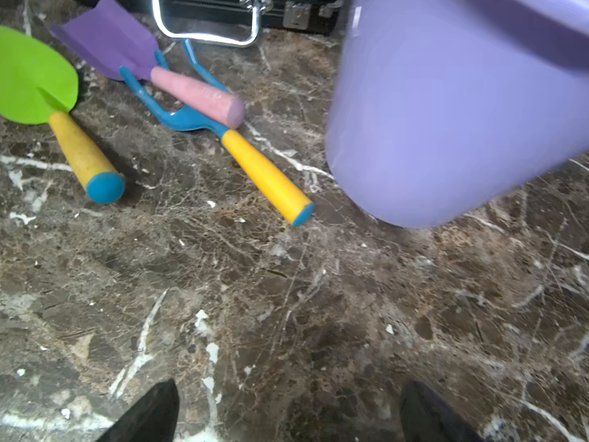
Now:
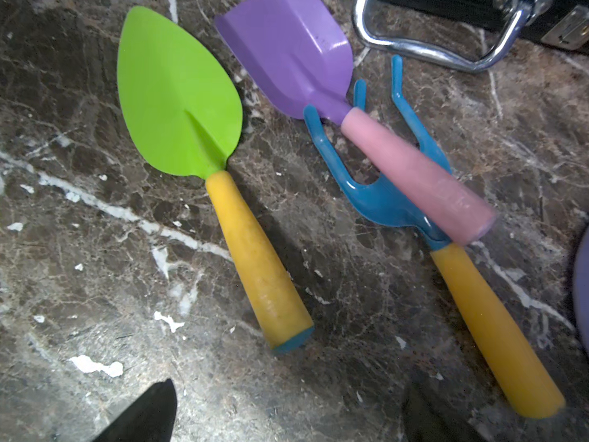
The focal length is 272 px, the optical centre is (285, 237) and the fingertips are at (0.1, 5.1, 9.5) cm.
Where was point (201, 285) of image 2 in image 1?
[50, 190]
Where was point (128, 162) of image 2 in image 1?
out of view
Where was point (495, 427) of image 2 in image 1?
[287, 245]
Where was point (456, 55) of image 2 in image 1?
[233, 40]
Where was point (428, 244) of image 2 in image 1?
[219, 138]
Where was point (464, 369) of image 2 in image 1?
[260, 213]
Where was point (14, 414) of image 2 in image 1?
out of view
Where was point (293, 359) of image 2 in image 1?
[127, 226]
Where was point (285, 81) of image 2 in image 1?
[110, 62]
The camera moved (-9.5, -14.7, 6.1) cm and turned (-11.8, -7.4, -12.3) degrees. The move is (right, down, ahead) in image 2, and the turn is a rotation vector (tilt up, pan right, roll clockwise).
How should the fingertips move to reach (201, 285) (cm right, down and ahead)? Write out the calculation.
Match in image 1: (50, 190)
Lens distortion: small
Corrected for the turn = (50, 190) rotated by (11.8, 7.4, 12.3) degrees = (111, 92)
Shift in y = 92 - 285 = -193 px
Pixels from centre = 92 - 237 = -145 px
Depth = (focal length * move down - pixels from centre * move ahead) / shift = (272 * (-14.7) - (-145) * 6.1) / (-193) = (-3998.4 - (-884.5)) / (-193) = -3113.9 / (-193) = 16.1 cm
Right of the camera ~ -5.0 cm
Down from the camera ~ 2.7 cm
Offset = (right, down, depth) - fingertips = (-5.0, 2.7, 16.1) - (0.1, 5.1, 9.5) = (-5.1, -2.4, 6.6) cm
Between the fingers? no
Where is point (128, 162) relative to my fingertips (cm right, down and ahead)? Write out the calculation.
Match in image 1: out of view, so can't triangulate
Depth by eye ~ 17.5 cm
Right of the camera ~ -10.2 cm
Down from the camera ~ -4.5 cm
Offset = (right, down, depth) - fingertips = (-10.2, -4.5, 17.5) - (0.1, 5.1, 9.5) = (-10.3, -9.6, 8.0) cm
Between the fingers? no
